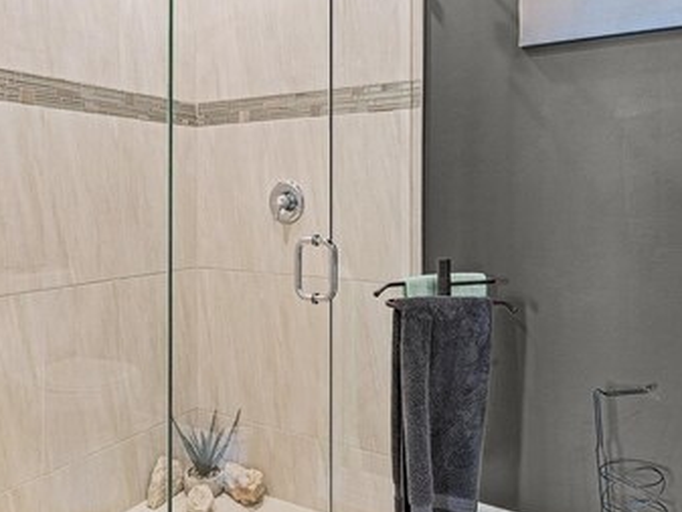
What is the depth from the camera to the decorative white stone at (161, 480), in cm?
150.7
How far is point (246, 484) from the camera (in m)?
1.550
